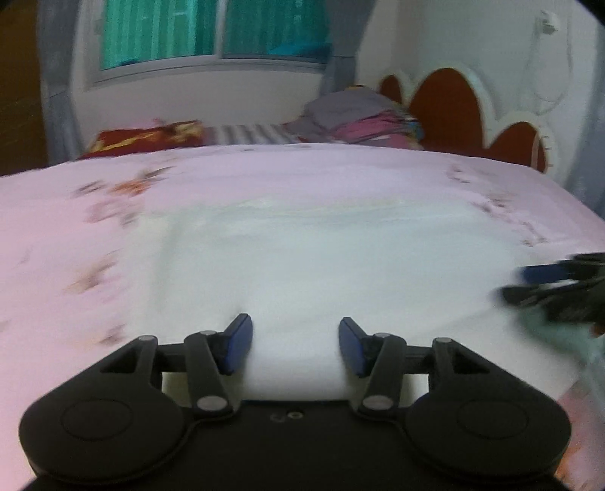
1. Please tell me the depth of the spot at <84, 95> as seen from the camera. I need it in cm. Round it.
114 centimeters
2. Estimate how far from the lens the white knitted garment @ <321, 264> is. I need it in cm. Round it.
22 centimeters
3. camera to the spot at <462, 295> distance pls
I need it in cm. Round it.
21 centimeters
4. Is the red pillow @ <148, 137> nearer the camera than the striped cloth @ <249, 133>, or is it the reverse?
The red pillow
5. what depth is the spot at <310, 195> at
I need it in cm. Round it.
32 centimeters
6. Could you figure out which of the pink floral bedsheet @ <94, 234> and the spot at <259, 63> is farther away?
The spot at <259, 63>
